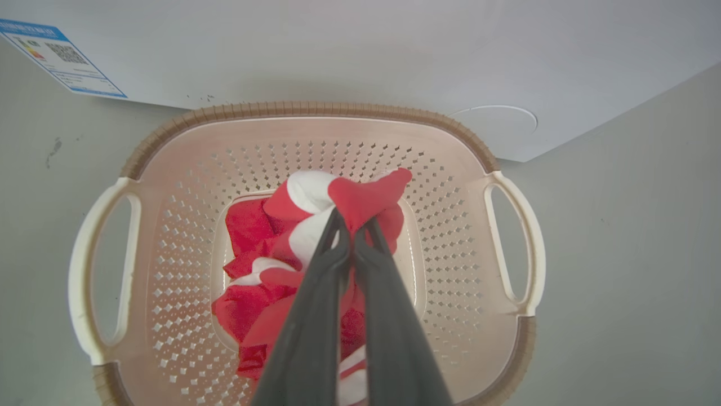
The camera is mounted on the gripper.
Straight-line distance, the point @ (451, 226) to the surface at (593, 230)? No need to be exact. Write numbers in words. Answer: thirty centimetres
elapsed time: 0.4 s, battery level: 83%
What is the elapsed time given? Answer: 0.4 s
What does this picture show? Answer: A gripper holds red and white fabric over a perforated laundry-style basket with two handles, next to a white appliance-like object.
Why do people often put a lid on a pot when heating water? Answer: A lid traps heat, so the water boils faster.
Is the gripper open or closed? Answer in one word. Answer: Closed
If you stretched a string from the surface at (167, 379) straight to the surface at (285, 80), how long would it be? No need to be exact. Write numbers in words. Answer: twenty-seven centimetres
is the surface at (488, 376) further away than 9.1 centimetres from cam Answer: yes
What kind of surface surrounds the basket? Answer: A plain grey floor
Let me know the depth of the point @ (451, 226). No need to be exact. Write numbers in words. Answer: twenty-nine centimetres
